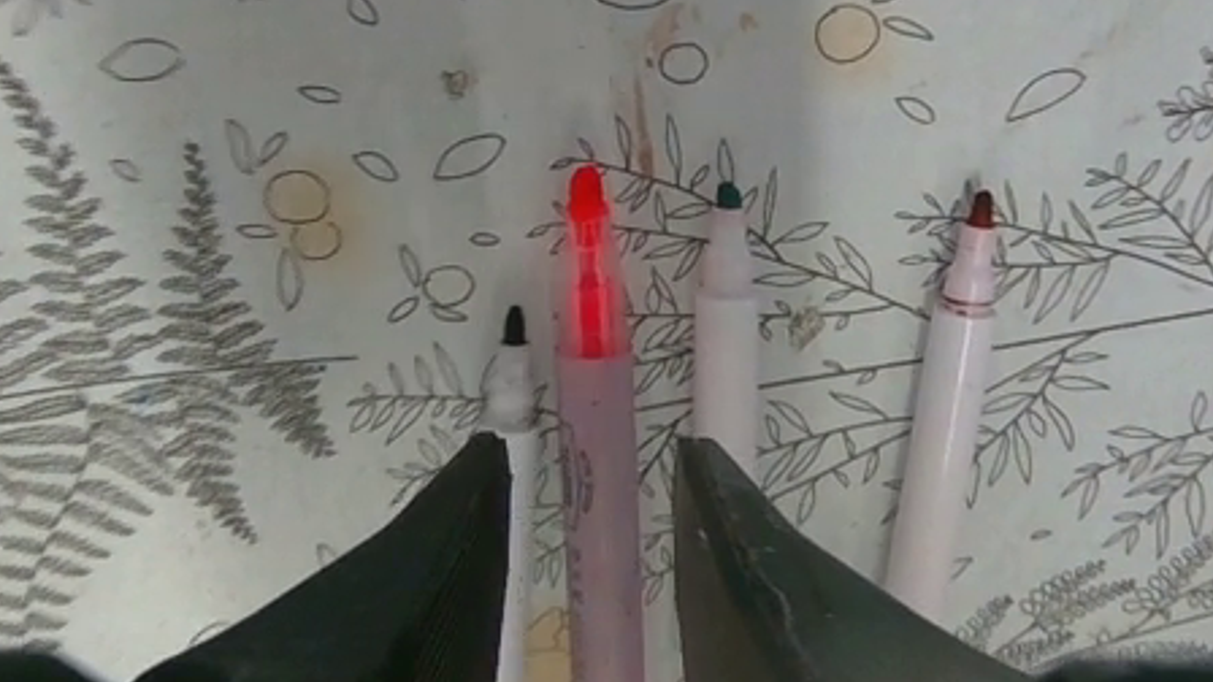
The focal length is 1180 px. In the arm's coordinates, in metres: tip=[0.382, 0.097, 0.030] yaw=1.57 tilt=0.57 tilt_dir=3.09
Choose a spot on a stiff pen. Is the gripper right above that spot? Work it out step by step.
Stiff pen: pixel (602, 580)
Spot straight below the gripper: (589, 408)
Error right in the picture ~ 0.001 m
Error up in the picture ~ -0.029 m
Picture right, in the arm's axes = (cos(yaw), sin(yaw)) = (cos(1.57), sin(1.57)) = (0.001, 1.000)
Picture up, in the arm's axes = (-sin(yaw), cos(yaw)) = (-1.000, 0.001)
Move = error right * picture right + error up * picture up = 0.001 * (0.001, 1.000) + (-0.029) * (-1.000, 0.001) = (0.029, 0.001) m
New position = tip + move = (0.382, 0.097) + (0.029, 0.001) = (0.411, 0.098) m
Distance to move = sqrt(0.029**2 + 0.001**2) = 0.029 m
Lined up (within 0.02 m)? 0.029 >= 0.02, so no
